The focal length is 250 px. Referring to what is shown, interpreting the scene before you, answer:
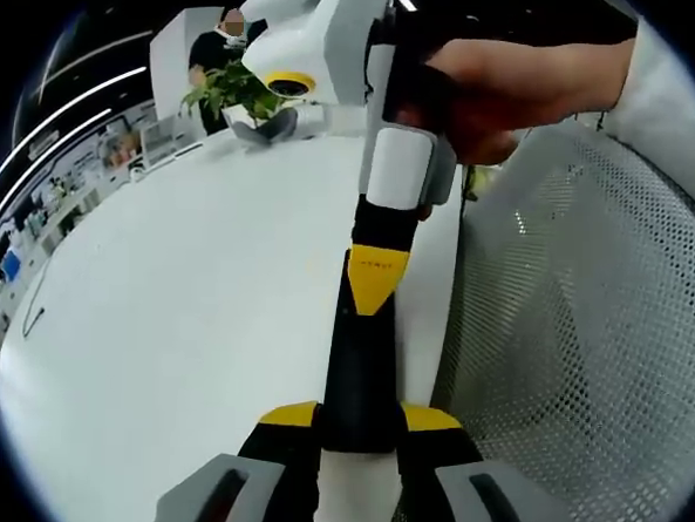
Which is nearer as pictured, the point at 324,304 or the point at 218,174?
the point at 324,304

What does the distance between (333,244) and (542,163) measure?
0.197m

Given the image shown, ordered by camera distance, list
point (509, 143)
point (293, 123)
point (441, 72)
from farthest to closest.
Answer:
point (293, 123), point (509, 143), point (441, 72)

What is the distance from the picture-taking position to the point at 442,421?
7.6 centimetres

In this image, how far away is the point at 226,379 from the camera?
13.2cm

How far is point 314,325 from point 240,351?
5.5 centimetres

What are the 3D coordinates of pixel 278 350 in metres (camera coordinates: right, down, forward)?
(-0.045, 0.057, 0.148)

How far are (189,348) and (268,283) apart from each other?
84 millimetres

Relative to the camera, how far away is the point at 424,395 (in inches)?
4.63

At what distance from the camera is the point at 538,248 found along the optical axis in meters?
0.130

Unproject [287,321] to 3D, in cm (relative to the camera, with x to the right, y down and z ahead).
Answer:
(-4.2, 4.2, 16.5)

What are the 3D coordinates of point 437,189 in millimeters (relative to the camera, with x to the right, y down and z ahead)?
(40, -32, 102)

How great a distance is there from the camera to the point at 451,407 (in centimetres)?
12.0

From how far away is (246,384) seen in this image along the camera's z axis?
13.0 centimetres

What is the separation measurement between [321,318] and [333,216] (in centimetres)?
13.2

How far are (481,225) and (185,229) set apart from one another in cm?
34.8

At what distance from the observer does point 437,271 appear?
191 millimetres

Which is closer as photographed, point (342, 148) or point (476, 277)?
point (476, 277)

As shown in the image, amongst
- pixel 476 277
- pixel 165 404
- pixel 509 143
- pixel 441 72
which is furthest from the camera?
pixel 476 277

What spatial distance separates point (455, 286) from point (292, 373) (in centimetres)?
14.6

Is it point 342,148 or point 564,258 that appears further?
point 342,148

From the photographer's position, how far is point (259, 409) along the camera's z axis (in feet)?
0.386

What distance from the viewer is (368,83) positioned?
0.098 metres
